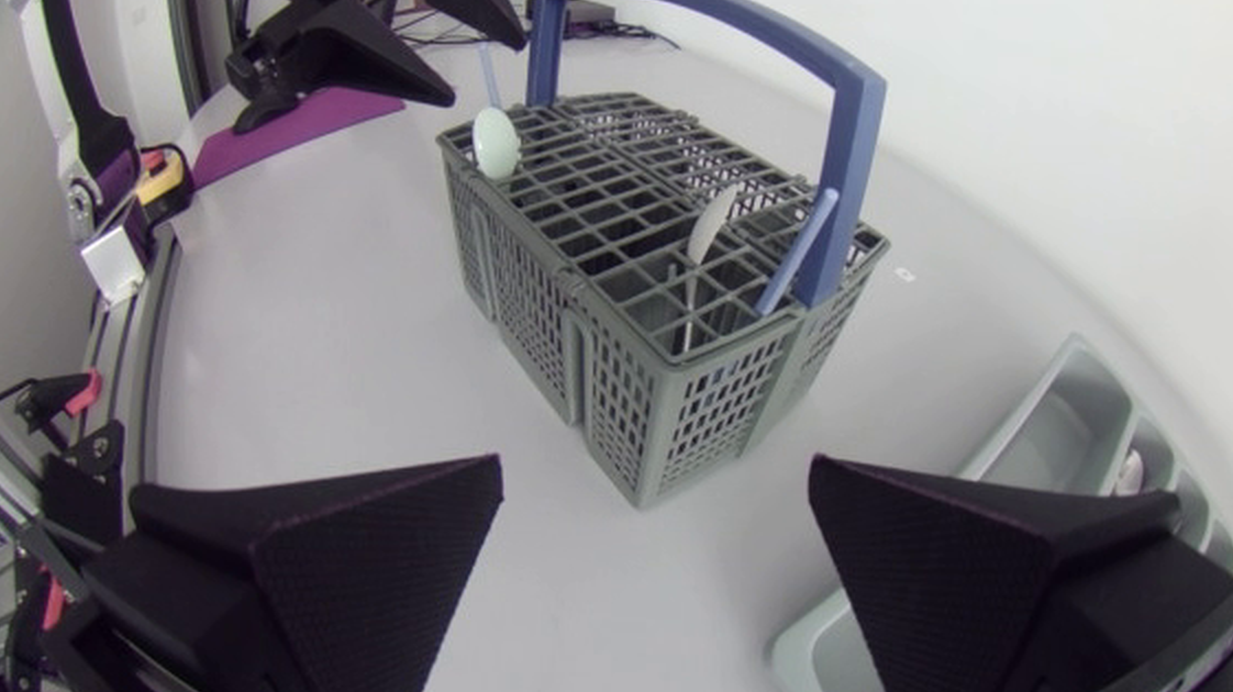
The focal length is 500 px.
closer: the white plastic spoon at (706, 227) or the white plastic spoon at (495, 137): The white plastic spoon at (706, 227).
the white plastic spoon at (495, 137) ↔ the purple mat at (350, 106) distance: 586 millimetres.
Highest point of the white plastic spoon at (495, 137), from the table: 148 millimetres.
